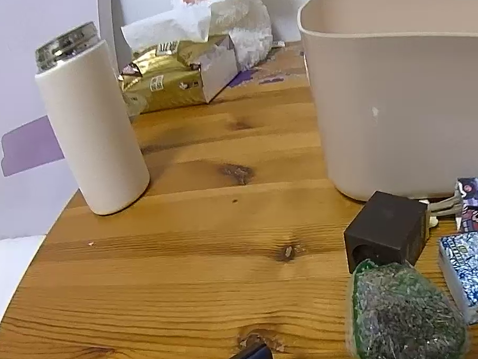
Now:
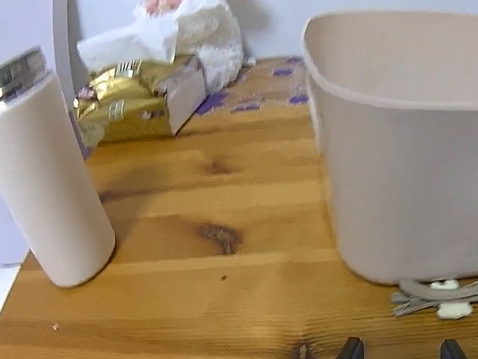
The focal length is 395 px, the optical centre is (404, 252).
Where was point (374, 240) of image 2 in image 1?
[349, 155]
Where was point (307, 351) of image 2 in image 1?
[292, 251]
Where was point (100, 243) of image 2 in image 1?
[135, 180]
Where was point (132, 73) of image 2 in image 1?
[171, 52]
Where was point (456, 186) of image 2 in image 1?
[407, 103]
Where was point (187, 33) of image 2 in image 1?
[219, 17]
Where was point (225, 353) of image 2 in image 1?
[228, 254]
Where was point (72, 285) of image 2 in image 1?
[109, 212]
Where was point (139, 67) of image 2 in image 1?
[177, 47]
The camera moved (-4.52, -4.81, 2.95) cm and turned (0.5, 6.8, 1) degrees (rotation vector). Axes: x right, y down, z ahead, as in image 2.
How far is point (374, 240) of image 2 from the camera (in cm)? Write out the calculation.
Same point in image 1: (349, 155)
Lens distortion: small
With the camera's turn undone = (349, 155) rotated by (-0.5, -6.8, -1) degrees = (299, 158)
Parallax in y = 158 − 240 = -82 px
Pixels from centre = 158 − 252 = -94 px
Depth = (focal length × move down − pixels from centre × move ahead) / parallax = (395 × (-4.81) − (-94) × 2.95) / (-82) = (-1899.95 − (-277.3)) / (-82) = -1622.65 / (-82) = 19.8 cm
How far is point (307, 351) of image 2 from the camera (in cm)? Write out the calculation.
Same point in image 1: (292, 251)
Lens distortion: too large to triangulate
Estimated depth ≈ 19.3 cm
